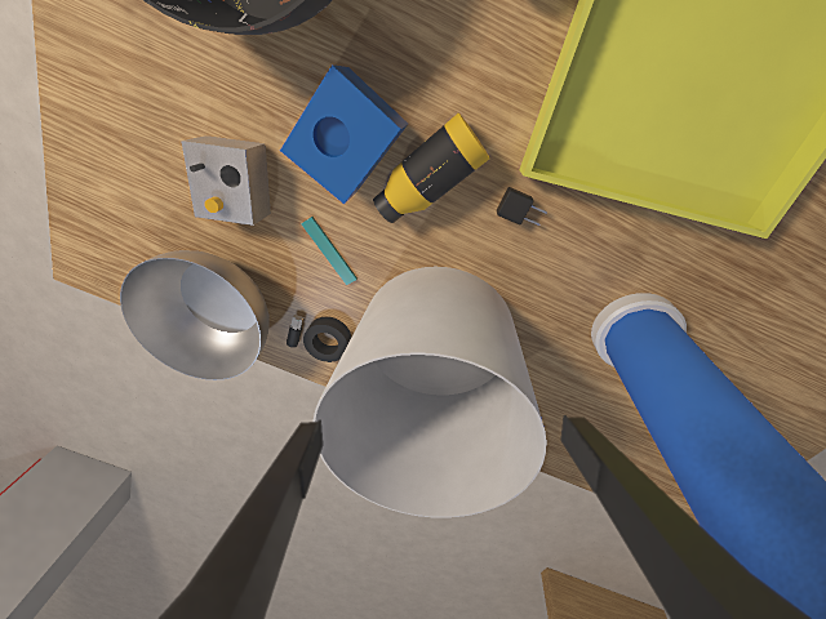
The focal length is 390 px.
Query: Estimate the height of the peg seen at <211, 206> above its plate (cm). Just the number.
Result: 0.9
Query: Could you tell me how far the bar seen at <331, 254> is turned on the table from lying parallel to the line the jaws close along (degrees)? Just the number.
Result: 59
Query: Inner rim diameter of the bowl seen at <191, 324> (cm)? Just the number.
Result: 15.2
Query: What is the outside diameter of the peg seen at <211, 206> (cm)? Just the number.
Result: 1.3
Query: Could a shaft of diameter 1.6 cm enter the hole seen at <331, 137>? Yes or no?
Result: yes
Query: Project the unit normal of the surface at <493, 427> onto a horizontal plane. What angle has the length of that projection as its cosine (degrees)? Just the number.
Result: 2
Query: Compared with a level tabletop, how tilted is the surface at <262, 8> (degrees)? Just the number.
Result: 0
